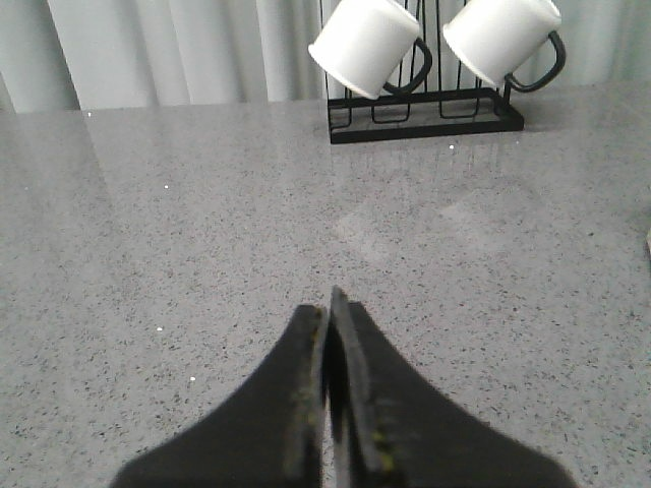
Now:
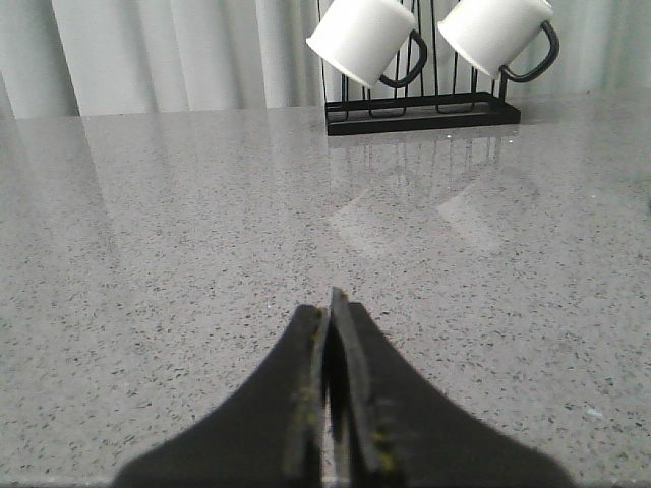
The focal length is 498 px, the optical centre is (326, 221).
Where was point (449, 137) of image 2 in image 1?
[451, 147]
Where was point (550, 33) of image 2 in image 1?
[557, 42]
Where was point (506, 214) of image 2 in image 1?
[504, 252]
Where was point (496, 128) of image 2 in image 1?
[499, 136]
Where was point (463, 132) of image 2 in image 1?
[465, 141]
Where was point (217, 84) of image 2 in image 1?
[217, 77]
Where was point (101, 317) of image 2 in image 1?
[119, 377]
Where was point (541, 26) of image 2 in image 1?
[548, 36]
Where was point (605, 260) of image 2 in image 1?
[597, 316]
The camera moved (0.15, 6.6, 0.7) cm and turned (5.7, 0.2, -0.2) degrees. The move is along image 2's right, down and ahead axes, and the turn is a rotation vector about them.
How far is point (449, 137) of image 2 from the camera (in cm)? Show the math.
In image 1: (451, 147)
Lens distortion: small
Corrected for the turn = (451, 147) rotated by (-5.7, -0.2, 0.2) degrees = (448, 198)
Disparity in y = 198 − 137 = 61 px
Pixels from centre = 198 − 221 = -23 px
Depth = (focal length × move down − pixels from centre × move ahead) / disparity = (498 × 6.6 − (-23) × 0.7) / 61 = (3286.8 − (-16.1)) / 61 = 3302.9 / 61 = 54.1 cm
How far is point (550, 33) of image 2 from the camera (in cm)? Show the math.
In image 1: (557, 42)
Lens distortion: small
Corrected for the turn = (557, 42) rotated by (-5.7, -0.2, 0.2) degrees = (549, 97)
Disparity in y = 97 − 33 = 64 px
Pixels from centre = 97 − 221 = -124 px
Depth = (focal length × move down − pixels from centre × move ahead) / disparity = (498 × 6.6 − (-124) × 0.7) / 64 = (3286.8 − (-86.8)) / 64 = 3373.6 / 64 = 52.7 cm
